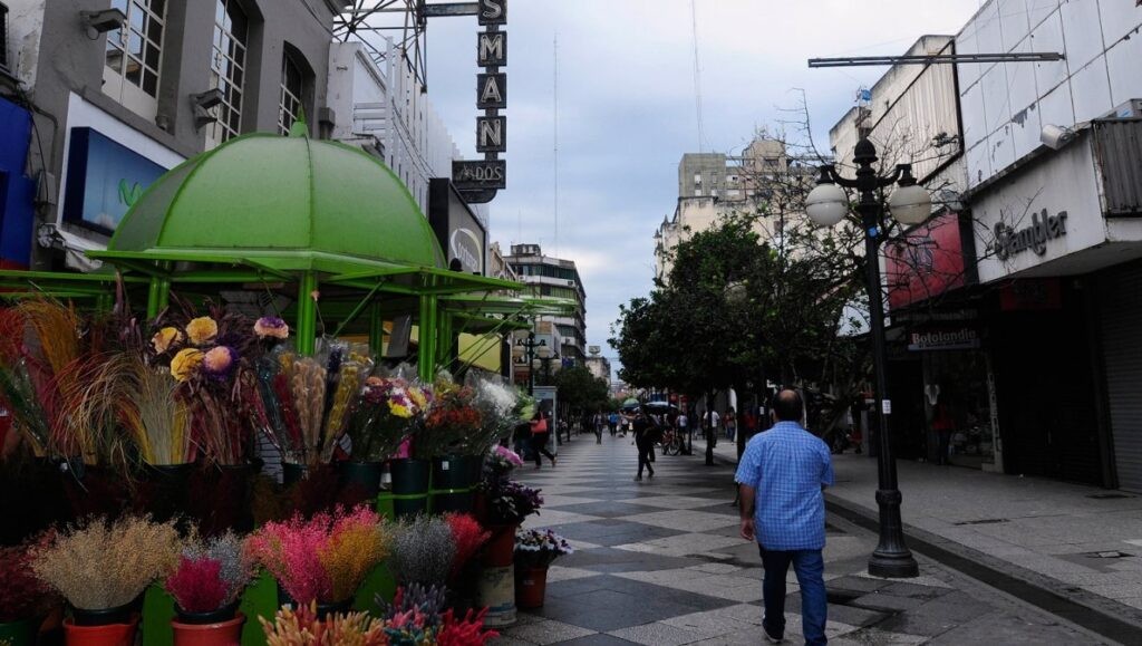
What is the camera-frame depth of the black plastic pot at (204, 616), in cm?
288.9
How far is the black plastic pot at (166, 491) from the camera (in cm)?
339.6
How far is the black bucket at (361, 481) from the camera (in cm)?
384.2
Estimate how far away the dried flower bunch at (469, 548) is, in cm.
386.1
